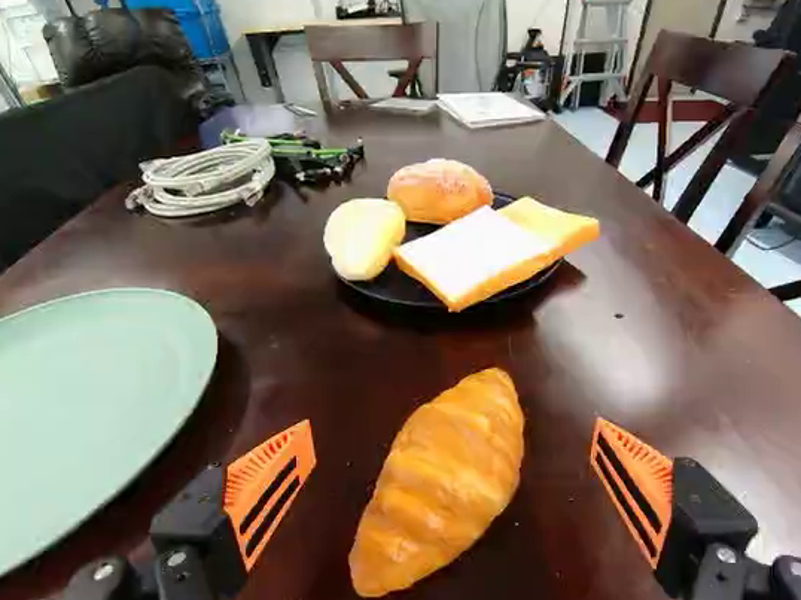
Suppose two grippers wait at opposite side edges of the image. Which one, left or right, has the shorter reach to the round pale green plate at [81, 384]?
Answer:
Left
After turning the picture upside down, would the browned round bun at [438, 191] end up nearer the bottom edge than the croissant at [447, 478]?
Answer:
Yes
